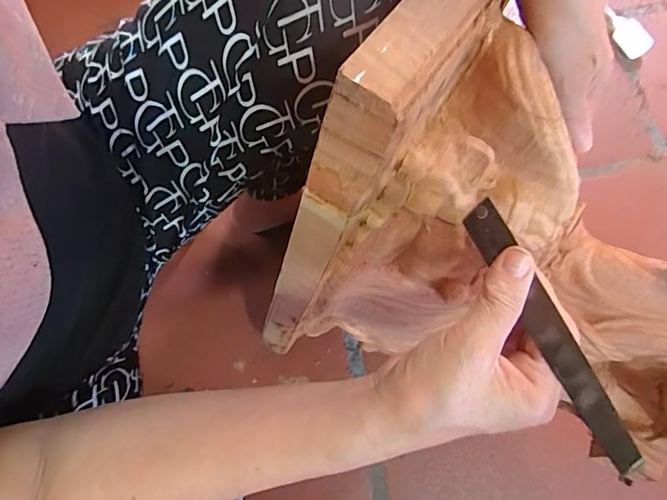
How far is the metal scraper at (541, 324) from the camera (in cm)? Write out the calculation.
Edges: (472, 208), (631, 472)
Physical size ≈ 15.2 cm
Apparent size = √((631 - 472)² + (472 - 208)²) = 308 px
Focal length ≈ 460 px
Distance = focal length · physical size / apparent size = 460 · 15.2 / 308 = 22.7 cm
